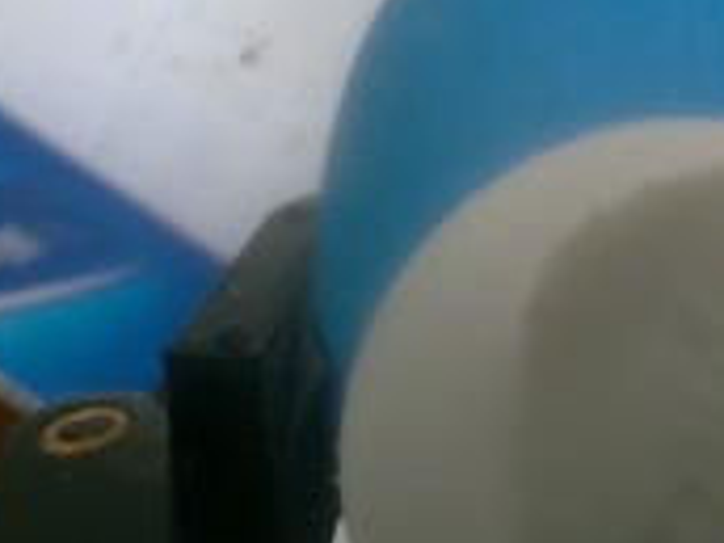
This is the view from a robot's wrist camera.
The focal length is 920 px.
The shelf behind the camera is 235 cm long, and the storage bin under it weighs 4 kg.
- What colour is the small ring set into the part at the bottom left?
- The ring is a brassy gold colour.
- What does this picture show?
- It is a blurry close-up of a large rounded object in blue and greyish white, with dark mechanical parts beside it and a printed blue item on a pale surface behind.
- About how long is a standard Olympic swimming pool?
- A standard Olympic swimming pool is 50 metres long.
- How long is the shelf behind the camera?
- The shelf is 235 cm long.
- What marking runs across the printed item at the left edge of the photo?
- A pale curved stripe runs across it.
- Point (10, 6) and the point at pixel (700, 431): distance?
- Taking depth into account, point (10, 6) and the point at pixel (700, 431) are 43.2cm apart.
- Estimate how far from the lens the point at pixel (700, 431) is.
- The estimated depth of the point at pixel (700, 431) from the camera is 5.3cm.
